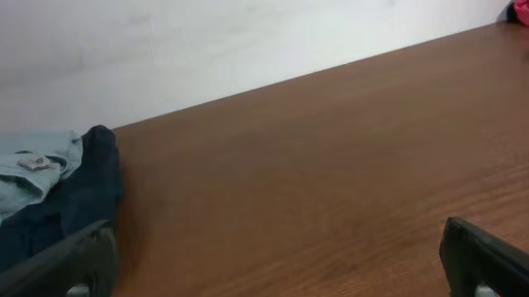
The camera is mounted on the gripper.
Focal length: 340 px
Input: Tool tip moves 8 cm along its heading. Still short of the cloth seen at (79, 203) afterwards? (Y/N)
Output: Y.
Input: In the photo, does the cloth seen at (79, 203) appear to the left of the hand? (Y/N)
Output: Y.
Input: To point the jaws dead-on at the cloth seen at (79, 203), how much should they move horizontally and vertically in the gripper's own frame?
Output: Left by 17.3 cm, then down by 12.0 cm.
